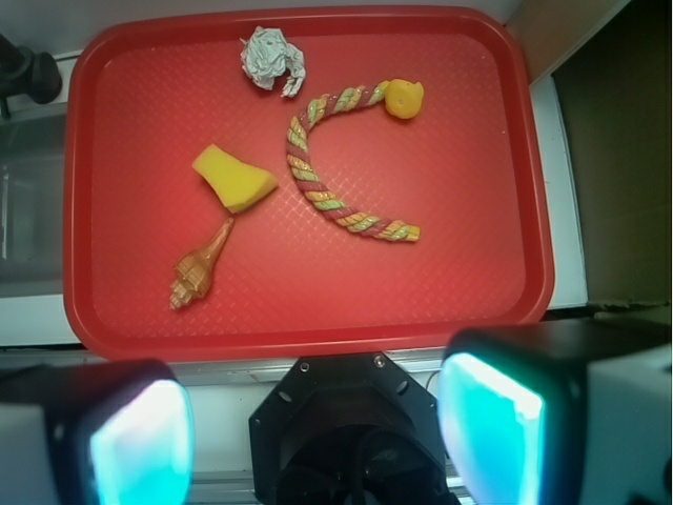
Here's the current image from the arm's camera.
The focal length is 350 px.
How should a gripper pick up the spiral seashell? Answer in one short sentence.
Grip it gently around its wider body, since the thin tip could chip.
Pixel (182, 198) — depth? Answer in centimeters.
29.6 cm
In this picture, how far from the camera is pixel (187, 130)? Answer in centimeters.
30.1 cm
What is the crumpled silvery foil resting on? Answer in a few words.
on the red tray
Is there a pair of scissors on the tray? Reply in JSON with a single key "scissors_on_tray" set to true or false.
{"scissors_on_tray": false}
For this image, determine the depth of the spot at pixel (358, 284). Answer in centimeters.
29.2 cm
Quick check: how far is pixel (276, 225) from pixel (522, 102)? Answer in centimeters.
24.4 cm
